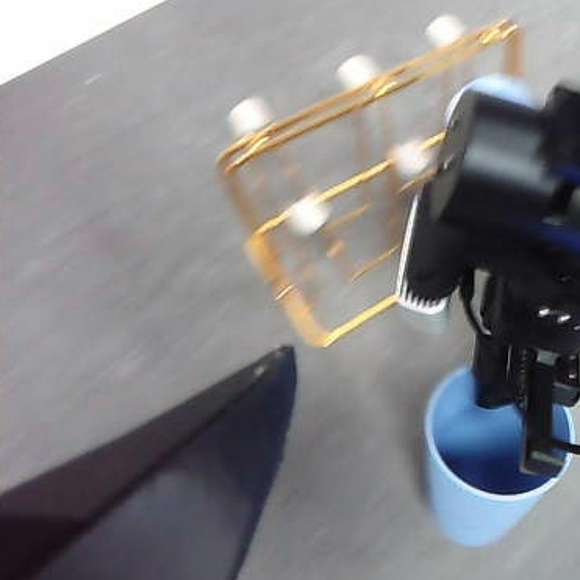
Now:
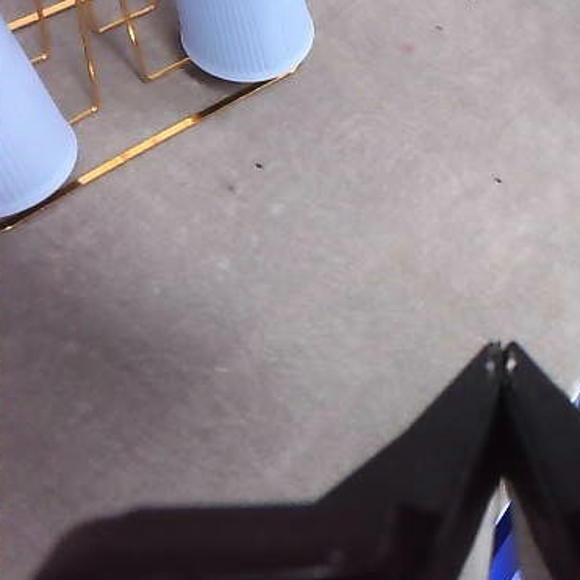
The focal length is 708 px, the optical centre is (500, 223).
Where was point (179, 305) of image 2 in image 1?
hidden
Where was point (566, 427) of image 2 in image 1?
on the gripper
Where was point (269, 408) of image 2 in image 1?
hidden
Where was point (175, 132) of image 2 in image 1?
hidden
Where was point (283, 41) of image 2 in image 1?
hidden
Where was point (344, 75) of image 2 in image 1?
out of view
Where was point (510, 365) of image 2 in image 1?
on the gripper
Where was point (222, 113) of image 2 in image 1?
hidden
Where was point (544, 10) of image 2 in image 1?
out of view
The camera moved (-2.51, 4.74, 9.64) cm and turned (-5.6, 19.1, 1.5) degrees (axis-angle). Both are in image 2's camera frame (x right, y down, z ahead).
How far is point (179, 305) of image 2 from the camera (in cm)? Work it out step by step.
Match in image 1: hidden, so can't triangulate
Estimated depth ≈ 41.3 cm
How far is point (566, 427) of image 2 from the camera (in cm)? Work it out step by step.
Match in image 1: it moves with the camera, so can't triangulate
Estimated depth ≈ 9.6 cm
